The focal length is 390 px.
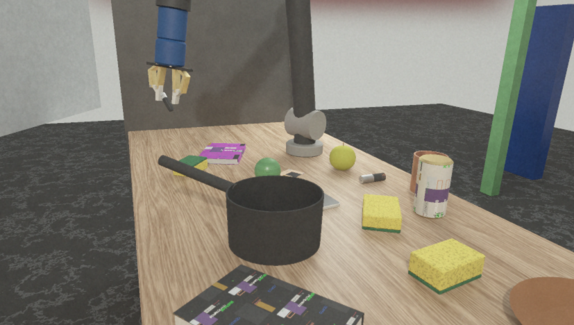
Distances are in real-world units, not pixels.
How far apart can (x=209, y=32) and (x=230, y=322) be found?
1.262 meters

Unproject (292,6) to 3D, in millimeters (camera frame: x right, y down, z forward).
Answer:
(15, -423, 1063)

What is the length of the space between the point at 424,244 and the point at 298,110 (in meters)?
0.606

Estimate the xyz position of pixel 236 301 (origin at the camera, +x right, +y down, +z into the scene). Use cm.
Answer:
(-6.5, 17.8, 49.9)

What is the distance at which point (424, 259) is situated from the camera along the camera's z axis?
0.580 meters

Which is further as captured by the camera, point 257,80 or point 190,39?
point 257,80

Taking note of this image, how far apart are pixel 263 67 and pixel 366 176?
0.816 meters

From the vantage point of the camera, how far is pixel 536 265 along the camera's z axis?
642mm

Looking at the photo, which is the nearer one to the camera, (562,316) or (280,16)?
(562,316)

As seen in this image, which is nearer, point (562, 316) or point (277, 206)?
point (562, 316)

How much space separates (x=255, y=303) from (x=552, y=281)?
0.431 metres

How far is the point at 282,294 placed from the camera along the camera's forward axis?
51.4 centimetres

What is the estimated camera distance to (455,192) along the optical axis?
268.4 cm

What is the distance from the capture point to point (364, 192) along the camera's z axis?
94.1cm

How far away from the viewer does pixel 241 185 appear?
0.727m

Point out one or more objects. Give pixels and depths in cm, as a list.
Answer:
- ball (267, 167): 94.1 cm
- battery (372, 178): 99.3 cm
- sponge (445, 265): 56.5 cm

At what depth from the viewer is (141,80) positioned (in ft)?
4.773

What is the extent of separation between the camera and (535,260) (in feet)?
2.154
